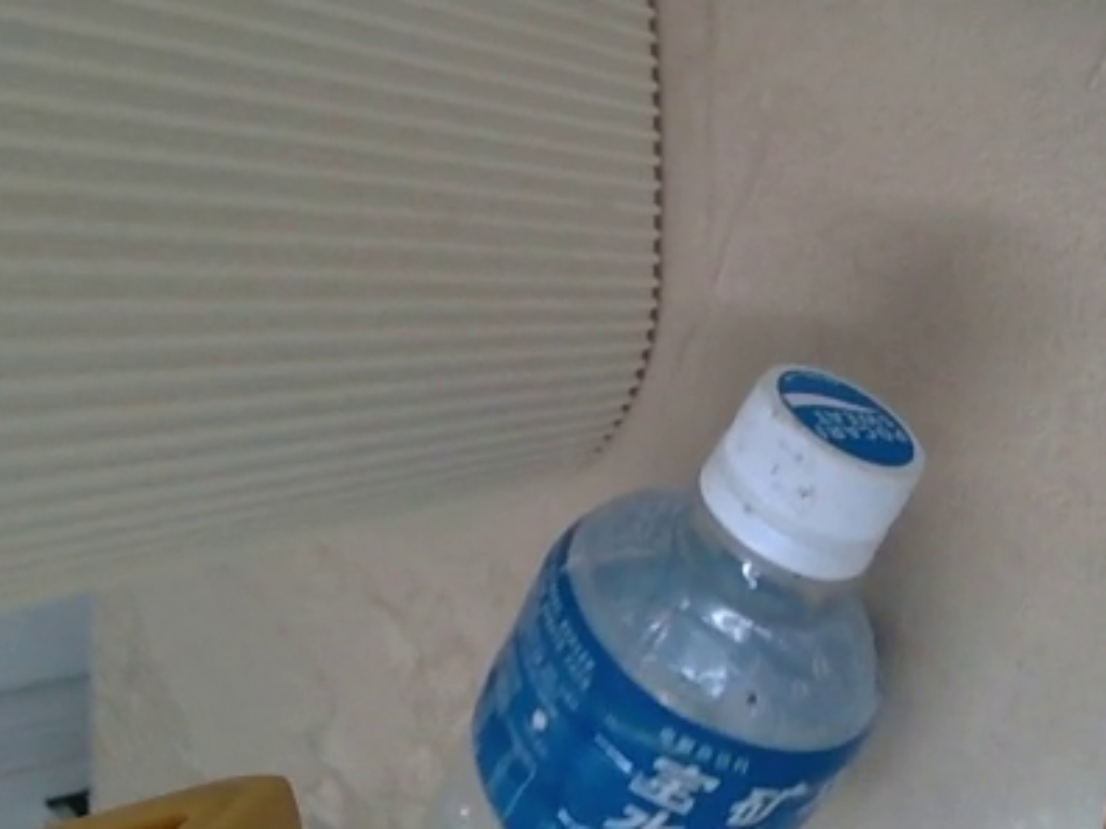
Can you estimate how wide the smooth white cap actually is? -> About 29mm
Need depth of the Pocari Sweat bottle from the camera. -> About 168mm
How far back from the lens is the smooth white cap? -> About 164mm
